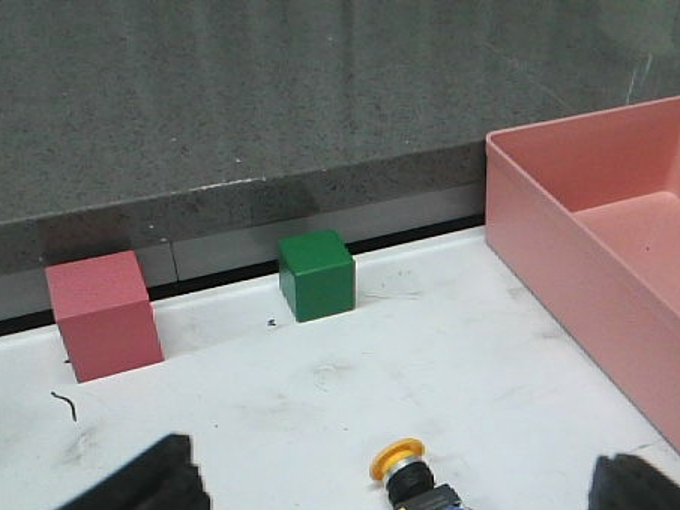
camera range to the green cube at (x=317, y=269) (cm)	55
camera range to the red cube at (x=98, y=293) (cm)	50
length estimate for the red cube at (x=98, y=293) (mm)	82
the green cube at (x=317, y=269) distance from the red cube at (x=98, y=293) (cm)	15
